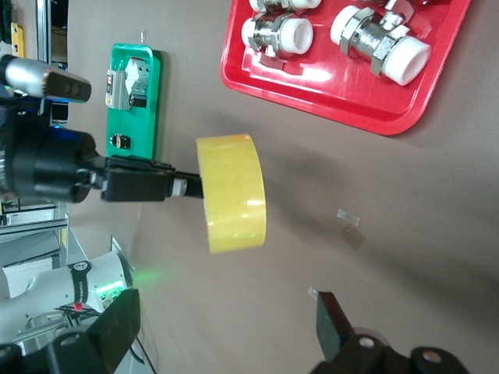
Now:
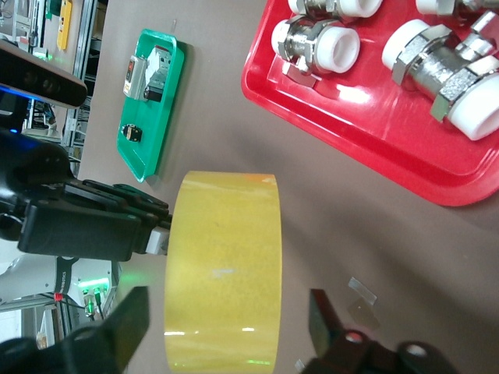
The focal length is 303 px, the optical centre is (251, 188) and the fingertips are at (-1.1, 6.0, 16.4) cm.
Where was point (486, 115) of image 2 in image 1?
[406, 65]
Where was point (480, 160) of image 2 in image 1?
[411, 99]
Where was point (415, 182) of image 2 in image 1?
[368, 124]
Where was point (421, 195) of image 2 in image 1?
[374, 131]
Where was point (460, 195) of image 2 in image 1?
[398, 125]
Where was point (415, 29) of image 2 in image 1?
[350, 12]
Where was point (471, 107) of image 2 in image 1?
[395, 62]
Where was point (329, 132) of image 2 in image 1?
[300, 100]
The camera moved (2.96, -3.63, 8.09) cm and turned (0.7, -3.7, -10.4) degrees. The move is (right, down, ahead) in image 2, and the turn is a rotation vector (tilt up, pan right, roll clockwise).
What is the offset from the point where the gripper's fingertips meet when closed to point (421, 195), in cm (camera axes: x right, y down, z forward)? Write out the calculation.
Match in image 1: (374, 131)
Lens distortion: small
Corrected for the turn = (374, 131) rotated by (-0.7, 3.7, 10.4) degrees = (405, 159)
Shift in y = 159 - 195 = -36 px
Pixels from centre = 159 - 188 = -29 px
Depth = (focal length * move down - pixels from centre * move ahead) / shift = (303 * (-3.63) - (-29) * 8.09) / (-36) = (-1099.89 - (-234.61)) / (-36) = -865.28 / (-36) = 24.0 cm
Right of the camera = (x - centre x) * depth / focal length = (421 - 251) * 24.0 / 303 = 13.5 cm
Down from the camera = (y - centre y) * depth / focal length = (195 - 188) * 24.0 / 303 = 0.6 cm
From the fingertips = (right, down, depth) - fingertips = (13.5, 0.6, 24.0) - (-1.1, 6.0, 16.4) = (14.6, -5.4, 7.6) cm
Between the fingers? no
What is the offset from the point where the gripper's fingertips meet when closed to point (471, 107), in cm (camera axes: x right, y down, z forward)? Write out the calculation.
Match in image 1: (395, 62)
Lens distortion: small
Corrected for the turn = (395, 62) rotated by (-0.7, 3.7, 10.4) degrees = (440, 93)
Shift in x = 440 - 471 = -31 px
Pixels from centre = 440 - 251 = 189 px
Depth = (focal length * move right - pixels from centre * move ahead) / shift = (303 * 2.96 - 189 * 8.09) / (-31) = (896.88 - 1529.01) / (-31) = -632.13 / (-31) = 20.4 cm
Right of the camera ~ 15.0 cm
Down from the camera ~ -5.5 cm
From the fingertips = (right, down, depth) - fingertips = (15.0, -5.5, 20.4) - (-1.1, 6.0, 16.4) = (16.1, -11.5, 4.0) cm
Between the fingers? no
